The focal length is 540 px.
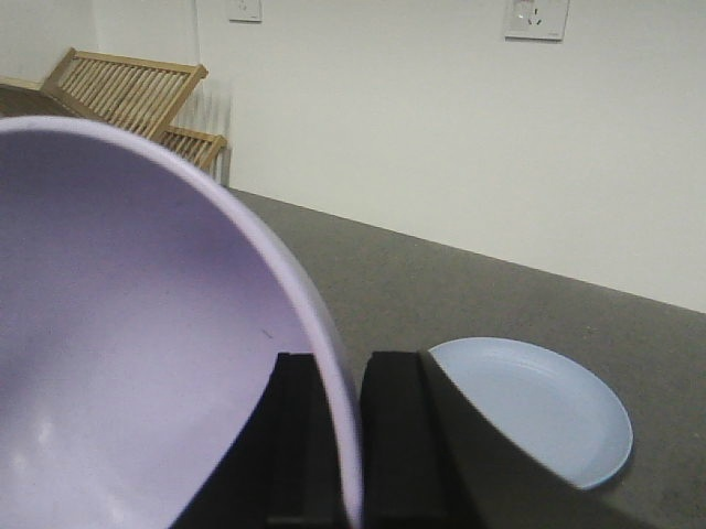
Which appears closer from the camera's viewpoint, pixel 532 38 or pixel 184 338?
pixel 184 338

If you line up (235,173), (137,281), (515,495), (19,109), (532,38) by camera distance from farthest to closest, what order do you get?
(235,173) → (19,109) → (532,38) → (137,281) → (515,495)

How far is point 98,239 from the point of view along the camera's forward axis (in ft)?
0.46

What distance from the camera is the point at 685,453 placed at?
0.54 metres

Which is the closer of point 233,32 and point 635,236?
point 635,236

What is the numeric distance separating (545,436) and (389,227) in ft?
1.79

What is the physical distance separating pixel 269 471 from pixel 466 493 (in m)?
0.03

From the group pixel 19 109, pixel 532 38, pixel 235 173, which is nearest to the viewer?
pixel 532 38

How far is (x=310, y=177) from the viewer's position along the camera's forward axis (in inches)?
42.78

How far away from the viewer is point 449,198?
0.94m

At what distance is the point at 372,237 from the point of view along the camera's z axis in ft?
3.28

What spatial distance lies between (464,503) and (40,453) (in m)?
0.14

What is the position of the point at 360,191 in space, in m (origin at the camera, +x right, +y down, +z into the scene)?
(0.014, -0.104, 1.035)

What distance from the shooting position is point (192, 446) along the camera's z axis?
152 mm

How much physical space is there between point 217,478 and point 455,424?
36mm

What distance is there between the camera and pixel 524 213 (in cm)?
88.3

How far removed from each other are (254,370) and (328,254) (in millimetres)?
785

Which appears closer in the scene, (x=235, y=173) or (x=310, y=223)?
(x=310, y=223)

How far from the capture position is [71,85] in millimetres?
1265

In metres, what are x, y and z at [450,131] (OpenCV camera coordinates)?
(0.162, -0.190, 0.905)

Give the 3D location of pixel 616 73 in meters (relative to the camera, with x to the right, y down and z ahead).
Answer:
(0.361, -0.237, 0.754)

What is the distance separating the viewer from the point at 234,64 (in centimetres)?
111.4

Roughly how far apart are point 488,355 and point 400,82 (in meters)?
0.51
